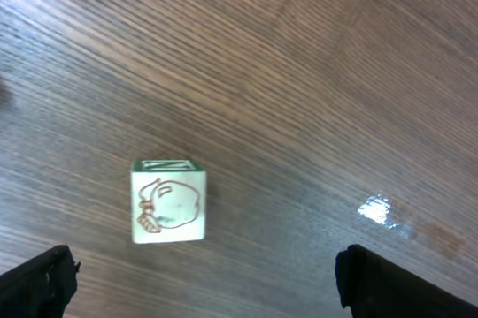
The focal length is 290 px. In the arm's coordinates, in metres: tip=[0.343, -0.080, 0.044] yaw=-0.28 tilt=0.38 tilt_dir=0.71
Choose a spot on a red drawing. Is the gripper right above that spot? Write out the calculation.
Red drawing: pixel (169, 203)
Going straight down, the gripper lands at: (194, 230)
Offset right in the picture ≈ -0.011 m
Offset up in the picture ≈ 0.012 m
Picture right, in the arm's axes = (cos(yaw), sin(yaw)) = (cos(-0.28), sin(-0.28)) = (0.961, -0.276)
Picture up, in the arm's axes = (-sin(yaw), cos(yaw)) = (0.276, 0.961)
Move = offset right × picture right + offset up × picture up = -0.011 × (0.961, -0.276) + 0.012 × (0.276, 0.961) = (-0.007, 0.015) m
Target = tip + move = (0.343, -0.080) + (-0.007, 0.015) = (0.336, -0.065) m
Distance to move = √((-0.007)² + 0.015²) = 0.017 m
Lined up (within 0.02 m)? 0.017 < 0.02, so yes
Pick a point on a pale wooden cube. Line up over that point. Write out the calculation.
Pale wooden cube: pixel (167, 179)
Going straight down, the gripper lands at: (194, 230)
Offset right in the picture ≈ -0.010 m
Offset up in the picture ≈ 0.022 m
Picture right, in the arm's axes = (cos(yaw), sin(yaw)) = (cos(-0.28), sin(-0.28)) = (0.961, -0.276)
Picture up, in the arm's axes = (-sin(yaw), cos(yaw)) = (0.276, 0.961)
Move = offset right × picture right + offset up × picture up = -0.010 × (0.961, -0.276) + 0.022 × (0.276, 0.961) = (-0.004, 0.024) m
Target = tip + move = (0.343, -0.080) + (-0.004, 0.024) = (0.339, -0.056) m
Distance to move = √((-0.004)² + 0.024²) = 0.024 m
Lined up already (within 0.02 m)? 0.024 ≥ 0.02, so no
